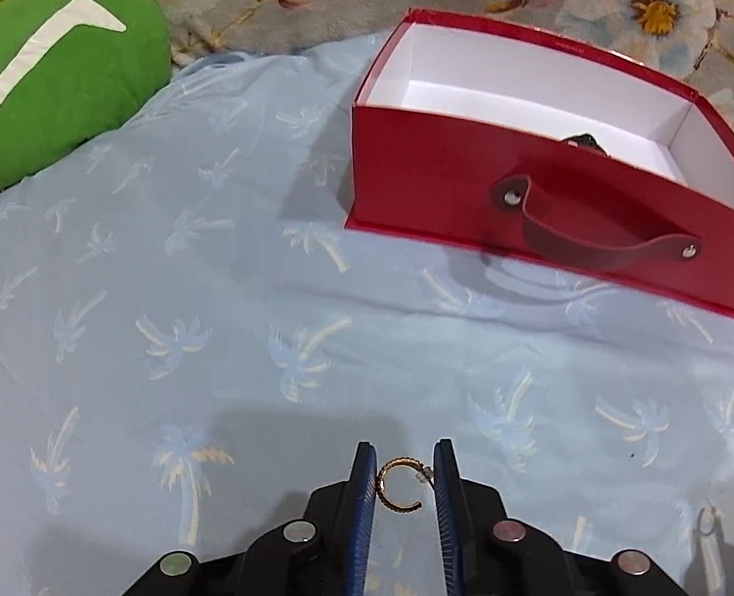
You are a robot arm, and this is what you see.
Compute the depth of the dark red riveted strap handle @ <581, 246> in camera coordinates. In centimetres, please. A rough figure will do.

20

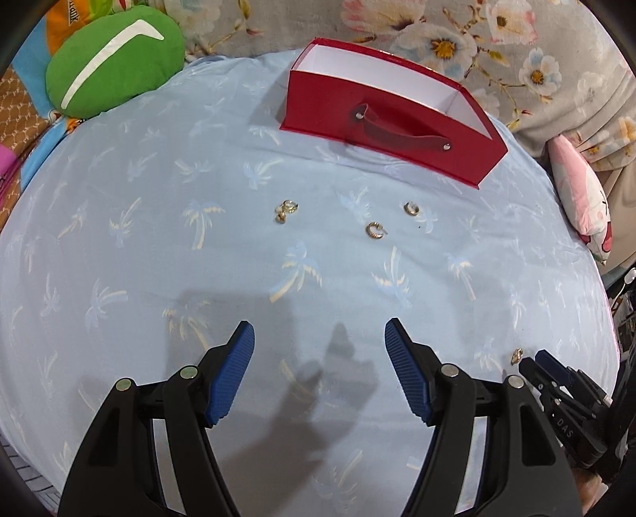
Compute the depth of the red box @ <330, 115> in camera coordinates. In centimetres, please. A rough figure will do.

28

